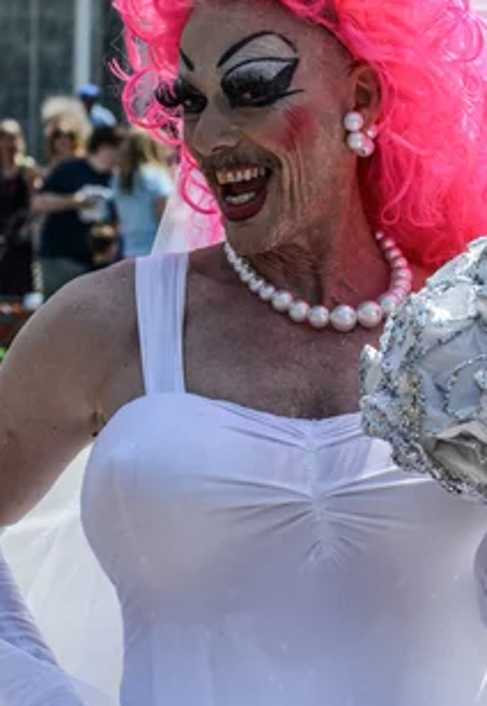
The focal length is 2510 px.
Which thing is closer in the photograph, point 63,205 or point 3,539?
point 3,539

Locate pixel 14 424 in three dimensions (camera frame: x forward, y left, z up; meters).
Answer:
(3.26, 0.30, -0.09)

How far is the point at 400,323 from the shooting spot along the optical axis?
8.83ft

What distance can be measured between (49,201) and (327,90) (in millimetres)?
11510

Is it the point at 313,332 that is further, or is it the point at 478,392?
the point at 313,332

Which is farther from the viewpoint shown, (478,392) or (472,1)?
(472,1)

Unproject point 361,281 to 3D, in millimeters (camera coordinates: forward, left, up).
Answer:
(3315, -156, 94)

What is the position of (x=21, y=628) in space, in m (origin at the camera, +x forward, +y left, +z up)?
(3.30, 0.29, -0.36)

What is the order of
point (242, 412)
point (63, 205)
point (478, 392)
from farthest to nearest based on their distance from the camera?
point (63, 205)
point (242, 412)
point (478, 392)

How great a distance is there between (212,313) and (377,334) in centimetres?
22

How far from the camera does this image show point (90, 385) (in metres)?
3.21

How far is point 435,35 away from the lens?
3.31m

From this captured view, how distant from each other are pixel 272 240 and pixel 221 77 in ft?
0.71

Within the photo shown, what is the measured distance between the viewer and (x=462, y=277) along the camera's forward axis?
2.69m

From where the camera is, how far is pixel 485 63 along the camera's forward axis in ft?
11.2

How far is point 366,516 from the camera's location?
3.01 meters

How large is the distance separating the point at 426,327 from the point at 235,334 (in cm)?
60

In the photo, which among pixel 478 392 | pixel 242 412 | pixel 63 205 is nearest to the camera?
pixel 478 392

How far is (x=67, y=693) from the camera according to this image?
322 cm

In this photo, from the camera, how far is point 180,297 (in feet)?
10.6

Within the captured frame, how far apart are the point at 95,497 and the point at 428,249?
0.63 metres

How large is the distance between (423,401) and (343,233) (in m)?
0.70

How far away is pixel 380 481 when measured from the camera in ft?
9.88
